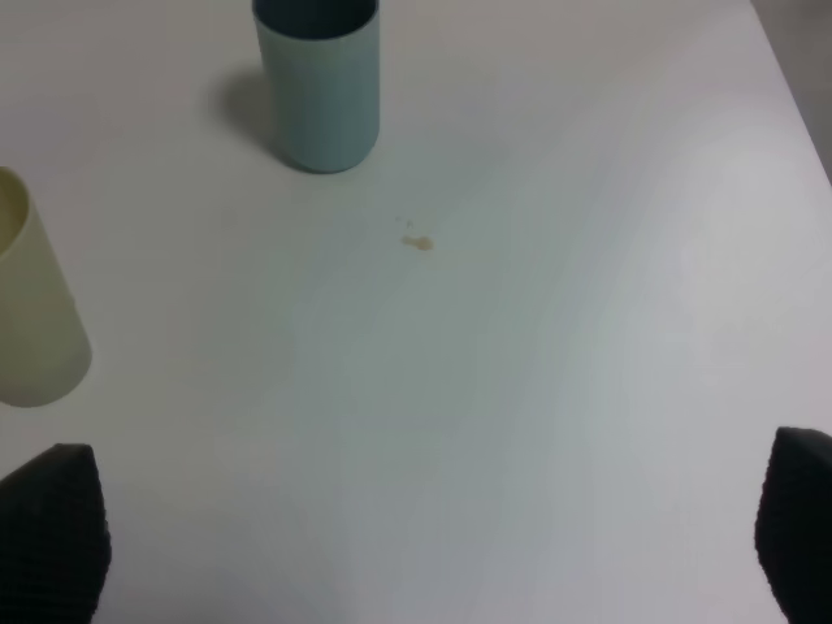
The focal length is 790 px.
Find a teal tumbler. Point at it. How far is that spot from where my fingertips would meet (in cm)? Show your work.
Where the fingertips would meet: at (435, 510), depth ≈ 12.0 cm
Teal tumbler: at (315, 85), depth ≈ 43.2 cm
Ahead = object depth − fingertip depth = 43.2 − 12.0 = 31.2 cm
Right of the fingertips ≈ -5.9 cm
Down from the fingertips ≈ -15.4 cm
Straight-line distance = √(ahead² + right² + down²) = √(31.2² + (-5.9)² + (-15.4)²) = 35.3 cm
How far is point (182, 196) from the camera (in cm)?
47.7
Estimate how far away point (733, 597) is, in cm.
34.6
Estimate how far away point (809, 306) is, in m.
0.450
